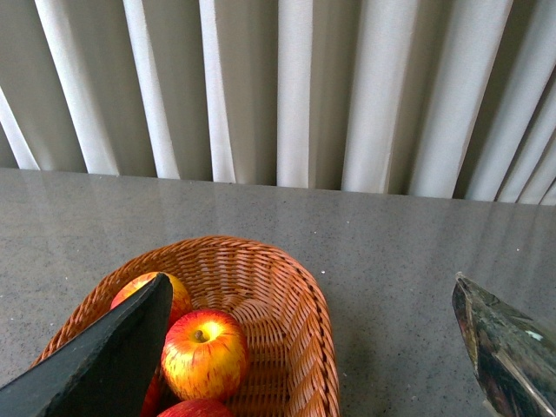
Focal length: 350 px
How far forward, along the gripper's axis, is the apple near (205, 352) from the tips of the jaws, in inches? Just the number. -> 3.9
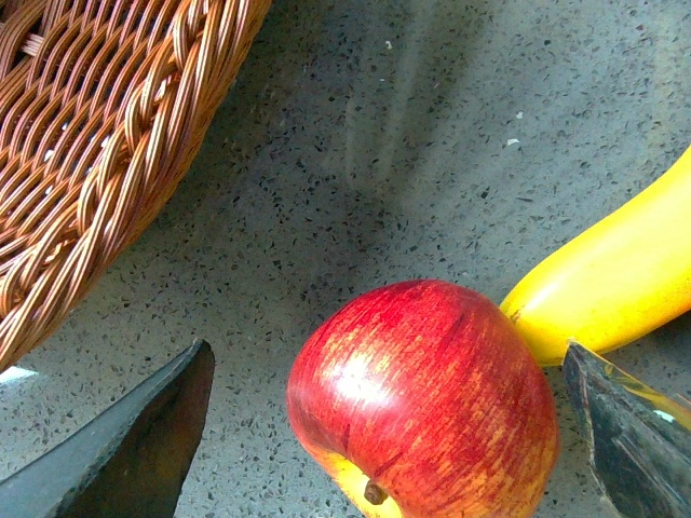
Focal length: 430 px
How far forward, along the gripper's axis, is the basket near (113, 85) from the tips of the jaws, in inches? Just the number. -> 3.9
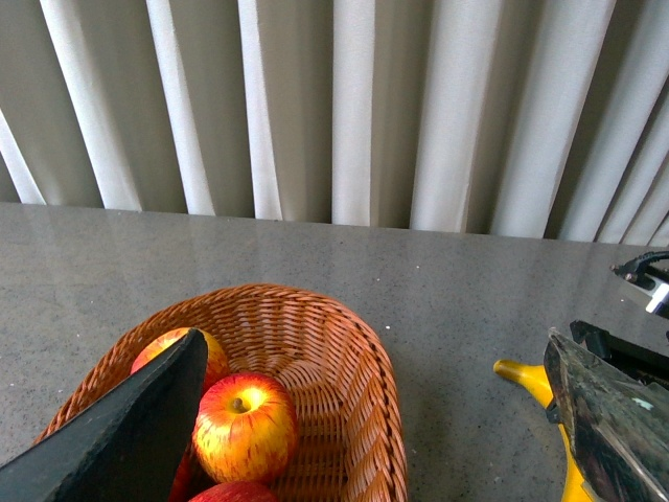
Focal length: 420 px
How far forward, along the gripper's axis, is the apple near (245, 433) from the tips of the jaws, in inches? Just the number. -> 3.6
